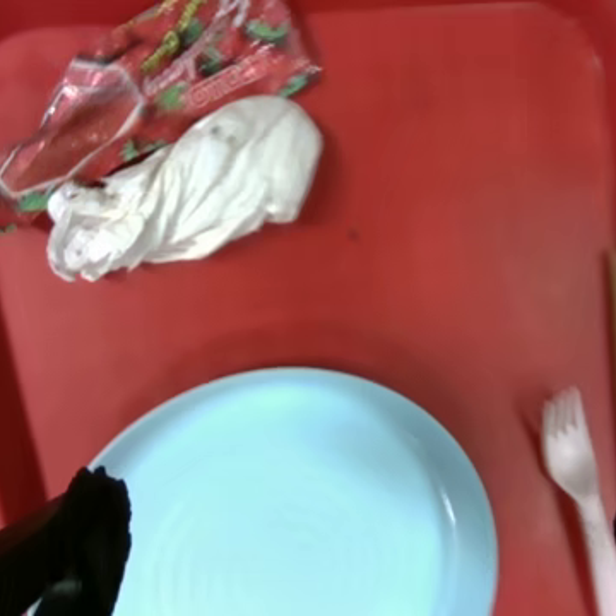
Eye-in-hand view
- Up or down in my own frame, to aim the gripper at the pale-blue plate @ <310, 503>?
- down
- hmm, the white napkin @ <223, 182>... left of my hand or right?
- left
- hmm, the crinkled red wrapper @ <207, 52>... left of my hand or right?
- left
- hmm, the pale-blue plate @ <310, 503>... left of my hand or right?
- left
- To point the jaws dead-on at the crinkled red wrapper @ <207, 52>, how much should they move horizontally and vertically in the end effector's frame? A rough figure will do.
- 0.06 metres left, 0.07 metres up
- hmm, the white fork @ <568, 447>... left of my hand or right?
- right
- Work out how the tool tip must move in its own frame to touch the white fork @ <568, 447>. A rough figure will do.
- 0.10 metres right, 0.11 metres down, 0.14 metres forward
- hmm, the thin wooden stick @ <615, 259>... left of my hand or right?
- right
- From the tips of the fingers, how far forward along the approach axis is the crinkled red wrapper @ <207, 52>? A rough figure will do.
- around 0.16 metres
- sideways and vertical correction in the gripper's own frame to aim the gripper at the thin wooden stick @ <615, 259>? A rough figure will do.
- 0.12 metres right, 0.03 metres down
